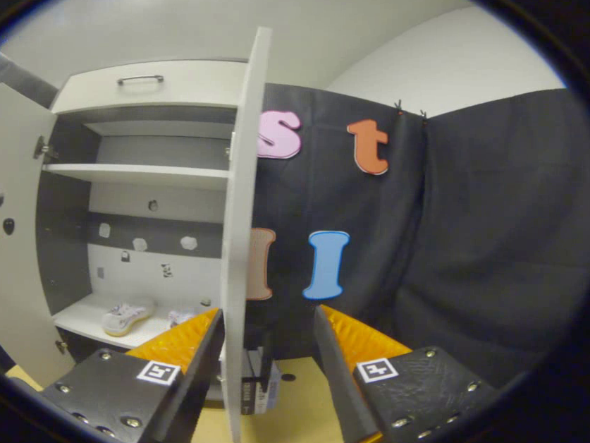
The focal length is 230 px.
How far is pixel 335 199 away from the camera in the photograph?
2.581ft

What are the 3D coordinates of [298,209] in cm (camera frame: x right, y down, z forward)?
(1.3, -4.8, 78.3)

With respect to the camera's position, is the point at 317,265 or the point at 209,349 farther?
the point at 317,265

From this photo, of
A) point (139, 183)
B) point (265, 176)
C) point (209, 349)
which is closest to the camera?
point (209, 349)

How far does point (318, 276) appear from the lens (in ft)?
2.614

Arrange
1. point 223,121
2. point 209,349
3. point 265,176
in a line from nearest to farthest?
point 209,349
point 223,121
point 265,176

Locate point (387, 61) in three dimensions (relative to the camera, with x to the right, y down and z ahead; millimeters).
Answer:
(697, -1246, 1093)

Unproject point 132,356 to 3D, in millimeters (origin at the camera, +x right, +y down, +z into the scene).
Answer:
(-67, 68, 61)

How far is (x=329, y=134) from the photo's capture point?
787 millimetres

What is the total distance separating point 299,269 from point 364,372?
74.1cm

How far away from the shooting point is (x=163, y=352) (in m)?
0.078

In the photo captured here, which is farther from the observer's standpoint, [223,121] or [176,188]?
[176,188]

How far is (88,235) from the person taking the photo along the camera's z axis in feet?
1.655

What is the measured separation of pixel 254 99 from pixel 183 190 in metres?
0.550

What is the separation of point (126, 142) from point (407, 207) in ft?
3.291

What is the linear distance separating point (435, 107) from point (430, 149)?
30.0cm

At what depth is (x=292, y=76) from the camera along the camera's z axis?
1.715m

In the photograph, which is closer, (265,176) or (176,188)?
(176,188)

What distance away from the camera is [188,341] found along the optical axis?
9.3cm

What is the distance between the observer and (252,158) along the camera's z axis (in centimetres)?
15.5

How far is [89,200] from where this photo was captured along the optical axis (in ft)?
1.628

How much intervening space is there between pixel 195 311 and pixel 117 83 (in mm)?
762

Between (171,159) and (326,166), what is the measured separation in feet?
1.716
